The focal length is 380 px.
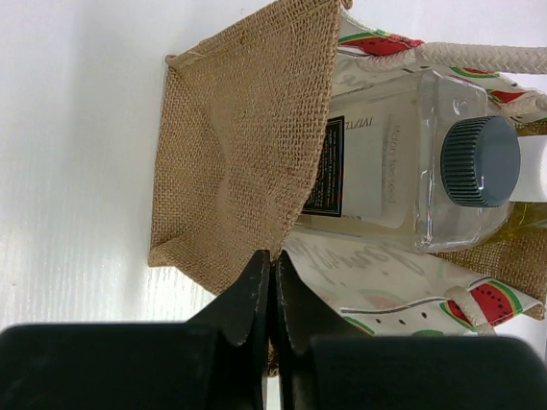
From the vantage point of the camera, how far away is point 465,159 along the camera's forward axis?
0.141m

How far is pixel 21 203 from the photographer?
8.38 inches

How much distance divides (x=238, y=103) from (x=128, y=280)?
146 millimetres

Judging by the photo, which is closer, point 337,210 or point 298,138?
point 298,138

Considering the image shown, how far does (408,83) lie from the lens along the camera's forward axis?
15.7 cm

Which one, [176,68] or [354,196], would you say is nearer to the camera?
[354,196]

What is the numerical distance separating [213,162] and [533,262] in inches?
8.21

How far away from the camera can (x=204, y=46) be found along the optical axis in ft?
0.658

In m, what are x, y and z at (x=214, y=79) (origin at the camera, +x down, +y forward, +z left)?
(-0.068, 0.203, 0.032)

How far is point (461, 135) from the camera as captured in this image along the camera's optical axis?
144 mm

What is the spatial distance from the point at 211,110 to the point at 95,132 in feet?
0.260

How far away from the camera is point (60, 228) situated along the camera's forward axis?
0.736 ft

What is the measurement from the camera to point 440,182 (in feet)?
0.495

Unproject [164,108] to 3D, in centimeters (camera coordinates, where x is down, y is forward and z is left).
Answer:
(-6.5, 25.1, 7.3)

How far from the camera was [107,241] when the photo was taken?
0.240 metres

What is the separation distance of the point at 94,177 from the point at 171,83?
79 millimetres

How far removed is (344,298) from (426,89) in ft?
0.383

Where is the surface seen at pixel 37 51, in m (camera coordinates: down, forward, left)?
(-0.089, 0.214, 0.136)

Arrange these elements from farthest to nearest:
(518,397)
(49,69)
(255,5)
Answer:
(255,5) > (49,69) > (518,397)

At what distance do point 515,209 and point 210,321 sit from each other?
0.725 ft

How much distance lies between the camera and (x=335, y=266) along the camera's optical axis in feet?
0.770

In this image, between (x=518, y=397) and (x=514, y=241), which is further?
(x=514, y=241)

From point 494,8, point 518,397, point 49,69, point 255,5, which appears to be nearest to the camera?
point 518,397
